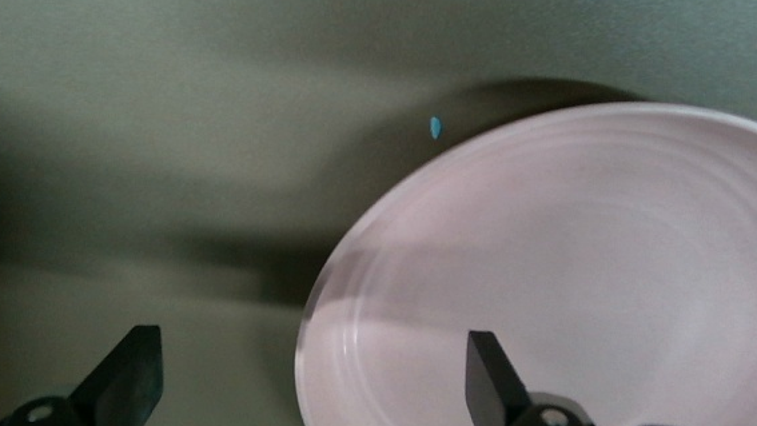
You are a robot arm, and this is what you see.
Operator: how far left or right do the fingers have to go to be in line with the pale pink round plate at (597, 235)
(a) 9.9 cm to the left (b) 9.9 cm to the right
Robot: b
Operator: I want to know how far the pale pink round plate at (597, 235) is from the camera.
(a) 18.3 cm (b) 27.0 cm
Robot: a
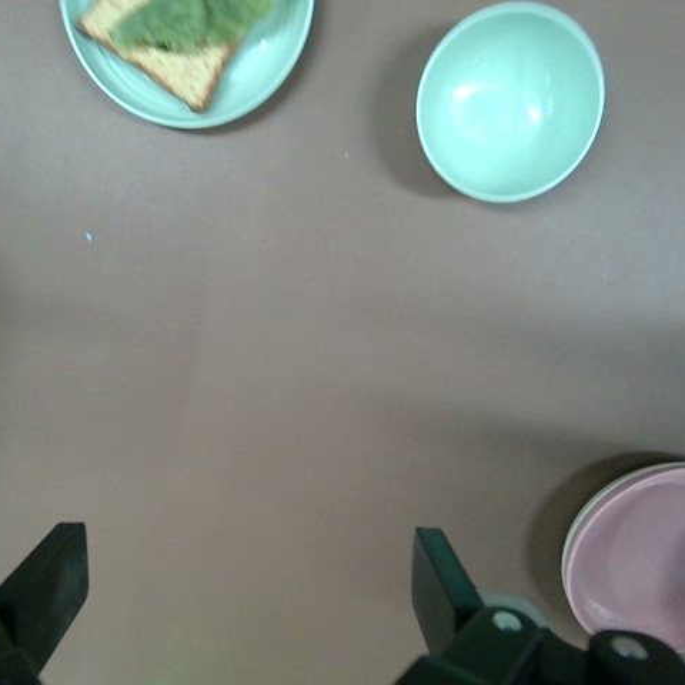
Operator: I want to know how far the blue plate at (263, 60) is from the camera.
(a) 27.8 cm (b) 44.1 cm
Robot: b
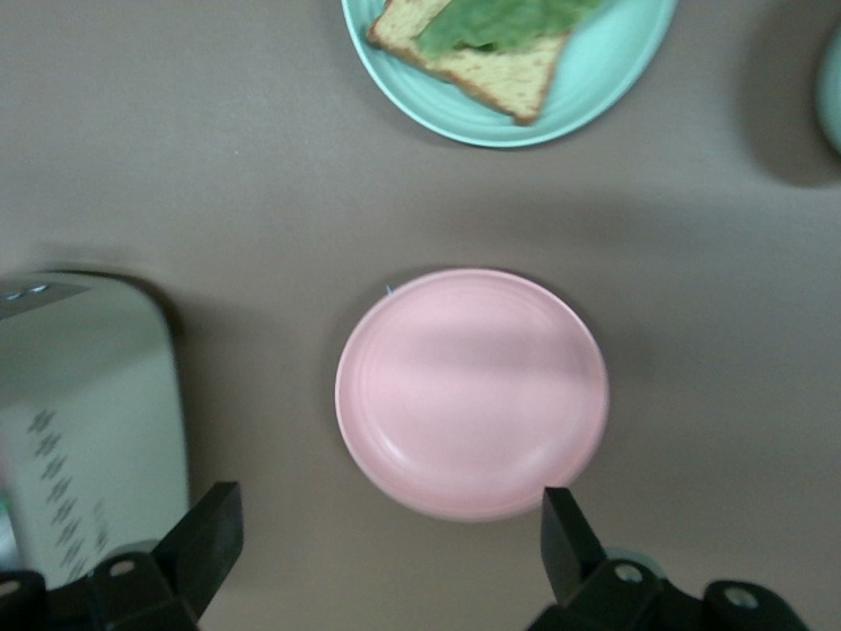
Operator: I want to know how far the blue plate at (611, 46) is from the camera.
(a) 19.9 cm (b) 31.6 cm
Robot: b
